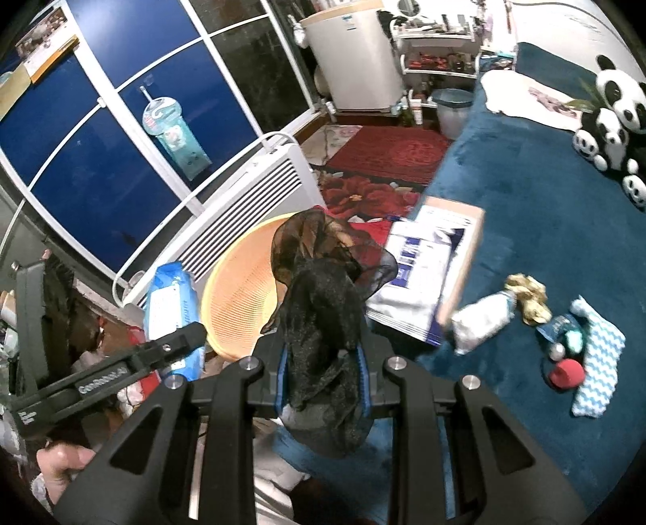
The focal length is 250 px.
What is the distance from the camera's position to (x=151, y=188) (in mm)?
1083

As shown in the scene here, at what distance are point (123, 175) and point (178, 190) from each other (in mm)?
348

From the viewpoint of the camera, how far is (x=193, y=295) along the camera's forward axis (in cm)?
18.5

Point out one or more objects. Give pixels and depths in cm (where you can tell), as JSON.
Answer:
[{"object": "white pack", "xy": [481, 319], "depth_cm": 23.2}, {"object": "flat box", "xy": [460, 258], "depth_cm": 24.8}, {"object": "basket", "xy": [238, 307], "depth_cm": 45.5}, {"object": "red ball", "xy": [565, 374]}, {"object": "zigzag cloth", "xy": [598, 364]}, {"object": "gold scrunchie", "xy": [529, 303], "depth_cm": 23.1}]

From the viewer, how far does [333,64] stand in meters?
1.275

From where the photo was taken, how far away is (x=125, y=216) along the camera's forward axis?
1.021m

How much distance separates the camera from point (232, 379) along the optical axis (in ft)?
0.232

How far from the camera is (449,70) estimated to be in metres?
0.999

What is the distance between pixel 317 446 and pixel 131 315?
0.750m

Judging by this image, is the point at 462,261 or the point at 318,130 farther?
the point at 318,130

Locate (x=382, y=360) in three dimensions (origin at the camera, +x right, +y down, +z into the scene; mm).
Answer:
(23, 36, 82)

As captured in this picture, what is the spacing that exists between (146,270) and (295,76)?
1707mm

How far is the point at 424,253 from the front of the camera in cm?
23.3

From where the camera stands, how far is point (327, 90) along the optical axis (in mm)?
1597

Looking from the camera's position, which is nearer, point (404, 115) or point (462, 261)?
point (462, 261)

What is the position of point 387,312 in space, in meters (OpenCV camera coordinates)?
(0.068, 0.053, 0.234)

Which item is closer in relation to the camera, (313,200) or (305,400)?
(305,400)

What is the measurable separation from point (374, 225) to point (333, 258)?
415 millimetres
